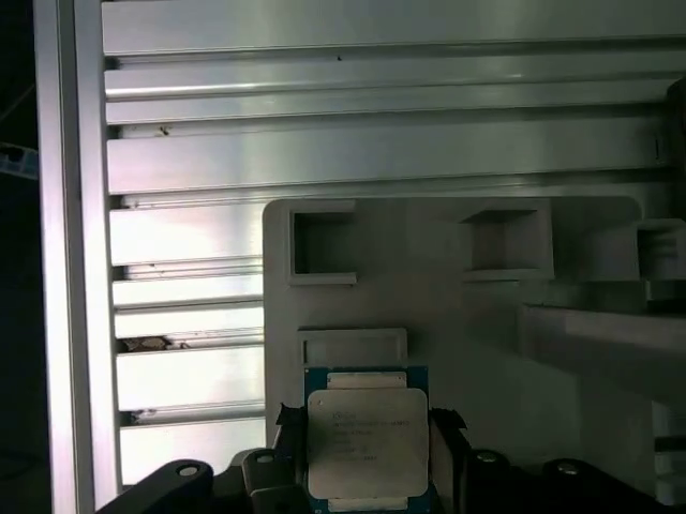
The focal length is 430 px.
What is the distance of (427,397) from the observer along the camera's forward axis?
0.151 meters

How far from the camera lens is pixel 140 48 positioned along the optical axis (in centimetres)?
23.9

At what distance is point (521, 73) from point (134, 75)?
0.224 m

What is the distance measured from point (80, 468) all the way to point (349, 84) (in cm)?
26.0

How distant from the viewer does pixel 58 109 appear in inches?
9.22

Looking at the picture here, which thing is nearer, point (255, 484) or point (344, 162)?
point (255, 484)

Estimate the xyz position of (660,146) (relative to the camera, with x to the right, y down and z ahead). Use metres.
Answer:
(0.191, -0.070, 0.250)

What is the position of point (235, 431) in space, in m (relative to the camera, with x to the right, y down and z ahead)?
(-0.058, 0.092, 0.232)

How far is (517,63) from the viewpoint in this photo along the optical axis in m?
0.249

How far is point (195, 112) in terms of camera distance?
9.43 inches

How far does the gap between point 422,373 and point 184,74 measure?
208mm

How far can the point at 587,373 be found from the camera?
0.181 meters

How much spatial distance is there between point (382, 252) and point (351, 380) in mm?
97

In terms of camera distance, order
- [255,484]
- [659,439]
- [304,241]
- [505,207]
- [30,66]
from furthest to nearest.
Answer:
[30,66] → [659,439] → [304,241] → [505,207] → [255,484]

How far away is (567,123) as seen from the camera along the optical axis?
24.9cm

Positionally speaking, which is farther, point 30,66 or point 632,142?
point 30,66

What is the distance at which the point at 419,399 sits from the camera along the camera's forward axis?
0.488 ft

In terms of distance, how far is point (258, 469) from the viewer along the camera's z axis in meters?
0.109

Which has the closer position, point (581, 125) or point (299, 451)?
point (299, 451)

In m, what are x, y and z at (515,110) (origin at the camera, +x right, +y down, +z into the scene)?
(0.102, -0.090, 0.248)

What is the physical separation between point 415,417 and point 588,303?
15.0cm

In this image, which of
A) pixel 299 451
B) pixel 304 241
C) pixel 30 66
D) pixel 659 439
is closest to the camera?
pixel 299 451

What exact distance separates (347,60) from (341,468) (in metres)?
0.213
